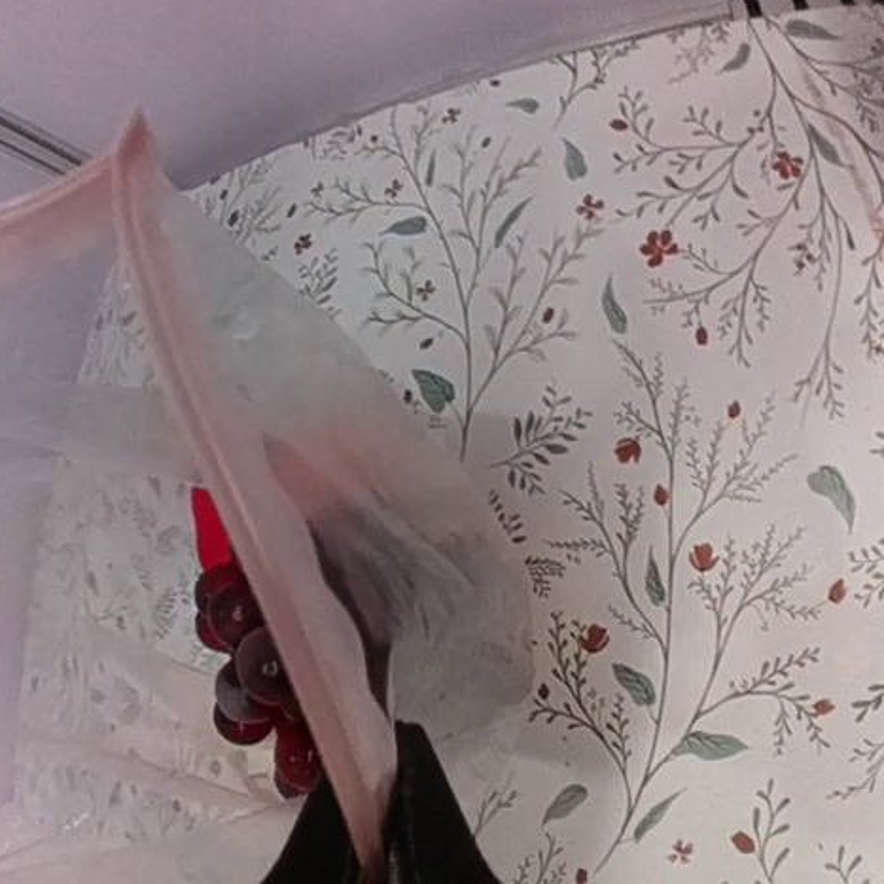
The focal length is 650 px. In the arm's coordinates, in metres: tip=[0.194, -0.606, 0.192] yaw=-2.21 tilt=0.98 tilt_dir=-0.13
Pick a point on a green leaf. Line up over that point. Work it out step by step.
Green leaf: at (828, 481)
Going straight down, the gripper lands at: (649, 681)
Gap right in the picture ≈ 0.081 m
Gap up in the picture ≈ 0.067 m
Picture right, in the arm's axes = (cos(yaw), sin(yaw)) = (cos(-2.21), sin(-2.21)) = (-0.597, -0.803)
Picture up, in the arm's axes = (-sin(yaw), cos(yaw)) = (0.803, -0.597)
Move = gap right · picture right + gap up · picture up = 0.081 · (-0.597, -0.803) + 0.067 · (0.803, -0.597) = (0.005, -0.105) m
Target = tip + move = (0.194, -0.606) + (0.005, -0.105) = (0.199, -0.711) m
Length of the move = √(0.005² + (-0.105)²) = 0.105 m
Lined up before the move (within 0.02 m)? 0.105 ≥ 0.02, so no
